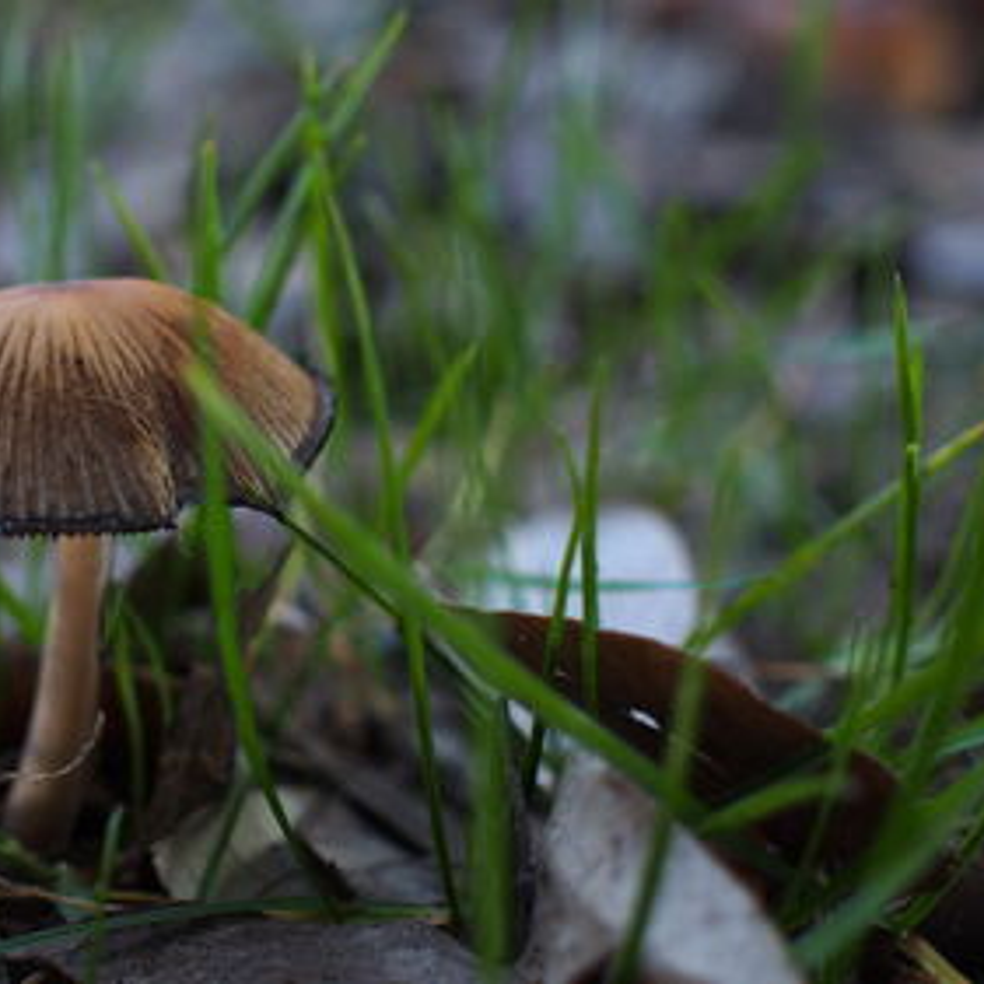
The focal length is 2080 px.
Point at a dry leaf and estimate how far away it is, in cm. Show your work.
Location: (271, 954)
Endpoints: (33, 954), (470, 954)
Span in pixels = 470 - 33 = 437 px
Physical span ≈ 2.5 cm
Depth = focal length × physical span / span in pixels = 2080 × 2.5 / 437 = 11.9 cm
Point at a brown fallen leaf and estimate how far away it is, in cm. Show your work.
Location: (719, 733)
Endpoints: (460, 611), (877, 824)
Span in pixels = √((877 - 460)² + (824 - 611)²) = 468 px
Physical span ≈ 2.6 cm
Depth = focal length × physical span / span in pixels = 2080 × 2.6 / 468 = 11.6 cm
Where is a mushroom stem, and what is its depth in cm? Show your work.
Location: (61, 702)
Endpoints: (36, 849), (89, 537)
Span in pixels = √((89 - 36)² + (849 - 537)²) = 316 px
Physical span ≈ 2.0 cm
Depth = focal length × physical span / span in pixels = 2080 × 2.0 / 316 = 13.2 cm
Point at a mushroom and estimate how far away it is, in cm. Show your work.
Location: (61, 463)
Endpoints: (5, 821), (124, 281)
Span in pixels = √((124 - 5)² + (821 - 281)²) = 553 px
Physical span ≈ 3.2 cm
Depth = focal length × physical span / span in pixels = 2080 × 3.2 / 553 = 12.0 cm
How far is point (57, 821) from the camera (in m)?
0.135
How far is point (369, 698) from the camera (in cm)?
15.8
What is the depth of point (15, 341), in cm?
12.0
